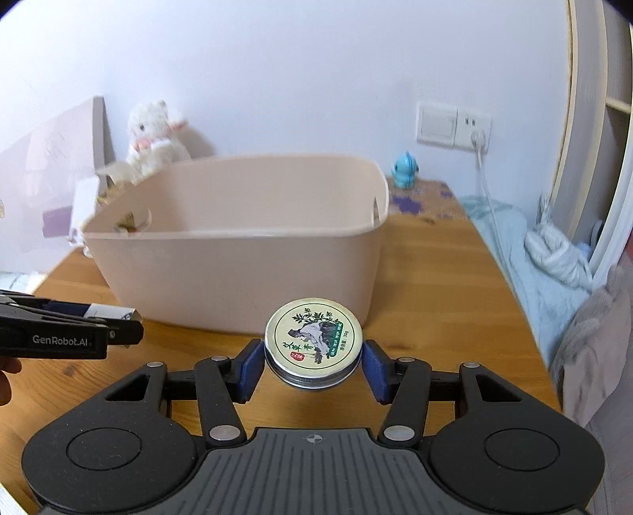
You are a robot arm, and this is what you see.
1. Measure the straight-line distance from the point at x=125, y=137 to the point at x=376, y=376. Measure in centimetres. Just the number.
84.8
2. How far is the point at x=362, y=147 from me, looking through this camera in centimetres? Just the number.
59.3
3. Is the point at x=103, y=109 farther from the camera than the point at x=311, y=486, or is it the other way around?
point at x=103, y=109
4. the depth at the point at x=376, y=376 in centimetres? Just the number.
10.6
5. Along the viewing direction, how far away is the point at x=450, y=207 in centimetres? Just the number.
49.4
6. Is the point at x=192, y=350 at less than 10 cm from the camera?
no
